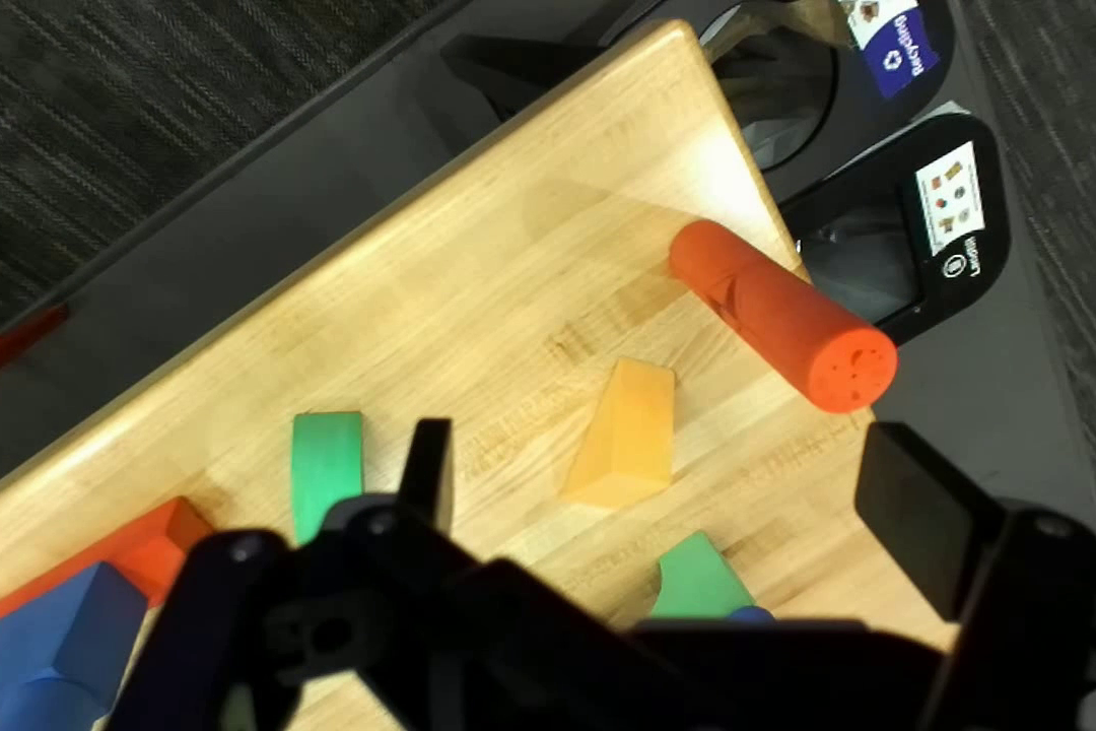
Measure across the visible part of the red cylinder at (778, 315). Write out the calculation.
Actual size ≈ 3.5 cm
Edges: (754, 349), (804, 281)
Apparent size = √((804 − 754)² + (349 − 281)²) = 84 px
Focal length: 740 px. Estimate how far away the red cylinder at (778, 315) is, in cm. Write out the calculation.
Distance from the camera = focal length × actual size ÷ apparent size = 740 × 3.5 ÷ 84 = 30.8 cm
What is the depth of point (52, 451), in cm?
41.9
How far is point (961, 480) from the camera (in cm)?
12.8
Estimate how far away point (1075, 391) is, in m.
2.037
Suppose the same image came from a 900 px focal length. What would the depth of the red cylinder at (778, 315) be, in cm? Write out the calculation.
Distance from the camera = focal length × actual size ÷ apparent size = 900 × 3.5 ÷ 84 = 37.5 cm
